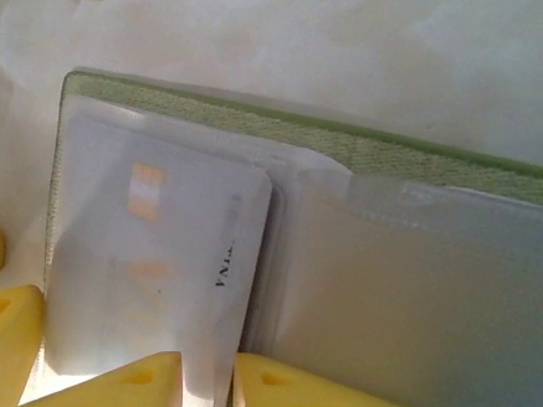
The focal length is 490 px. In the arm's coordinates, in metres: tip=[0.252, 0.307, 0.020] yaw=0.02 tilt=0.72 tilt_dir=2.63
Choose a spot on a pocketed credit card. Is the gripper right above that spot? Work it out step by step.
Pocketed credit card: at (155, 250)
Going straight down, the gripper lands at: (226, 365)
Gap right in the image: about -0.019 m
Gap up in the image: about 0.020 m
Image right, in the arm's axes = (cos(yaw), sin(yaw)) = (cos(0.02), sin(0.02)) = (1.000, 0.020)
Image up, in the arm's axes = (-sin(yaw), cos(yaw)) = (-0.020, 1.000)
Move = gap right * image right + gap up * image up = -0.019 * (1.000, 0.020) + 0.020 * (-0.020, 1.000) = (-0.019, 0.020) m
Target = tip + move = (0.252, 0.307) + (-0.019, 0.020) = (0.233, 0.327) m
Distance to move = sqrt((-0.019)^2 + 0.020^2) = 0.028 m
Lined up (within 0.02 m)? 0.028 >= 0.02, so no
